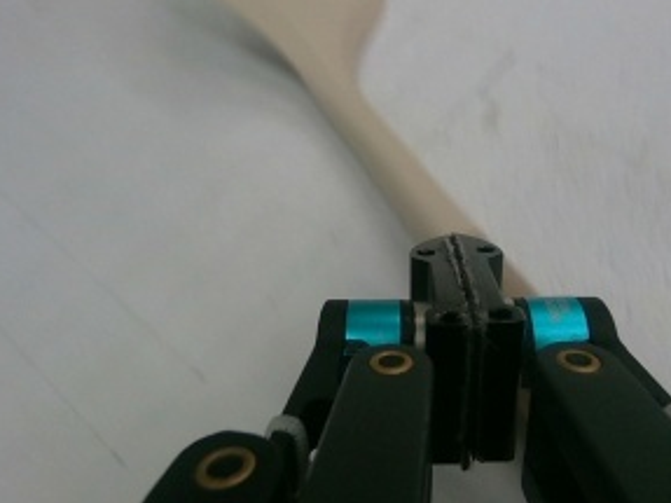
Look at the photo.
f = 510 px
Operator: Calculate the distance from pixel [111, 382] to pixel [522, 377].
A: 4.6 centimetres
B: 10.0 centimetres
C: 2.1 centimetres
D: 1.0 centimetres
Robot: B
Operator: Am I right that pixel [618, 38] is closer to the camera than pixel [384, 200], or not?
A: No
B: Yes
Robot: A
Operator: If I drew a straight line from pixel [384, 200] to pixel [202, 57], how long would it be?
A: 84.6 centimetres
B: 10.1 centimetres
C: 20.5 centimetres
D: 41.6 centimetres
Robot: B
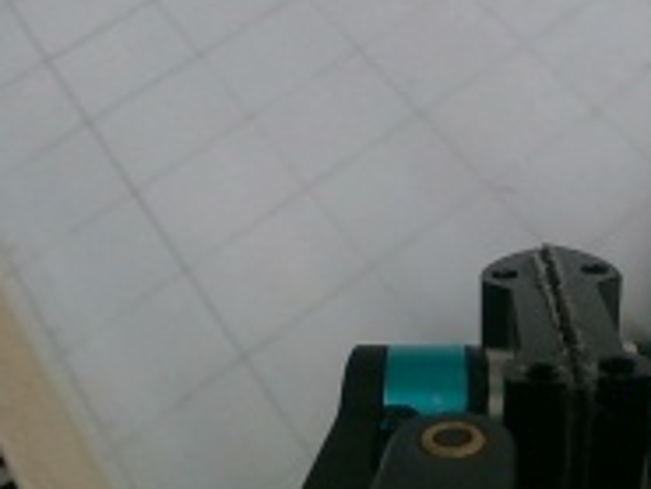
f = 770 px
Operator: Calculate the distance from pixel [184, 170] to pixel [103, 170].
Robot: 1.5 centimetres
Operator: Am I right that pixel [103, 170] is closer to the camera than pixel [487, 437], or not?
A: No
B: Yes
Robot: A
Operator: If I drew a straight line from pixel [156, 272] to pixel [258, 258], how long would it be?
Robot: 1.7 centimetres
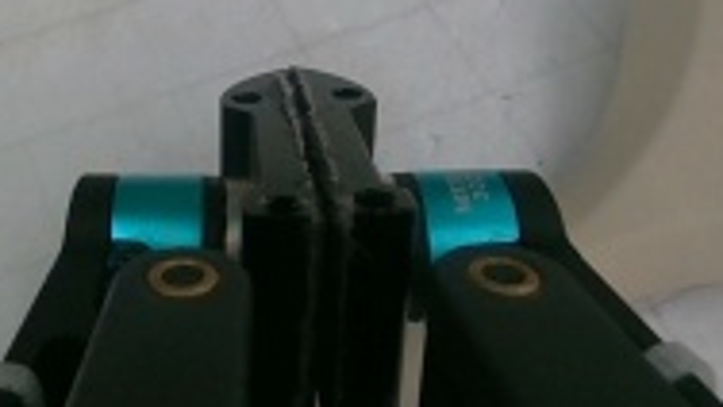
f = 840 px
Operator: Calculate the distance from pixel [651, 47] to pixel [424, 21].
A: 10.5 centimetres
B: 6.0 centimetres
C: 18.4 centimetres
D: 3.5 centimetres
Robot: D
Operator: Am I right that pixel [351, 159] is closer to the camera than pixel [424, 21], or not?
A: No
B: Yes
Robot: B
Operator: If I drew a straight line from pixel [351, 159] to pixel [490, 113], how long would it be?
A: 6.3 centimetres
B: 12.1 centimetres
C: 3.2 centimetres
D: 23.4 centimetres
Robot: A
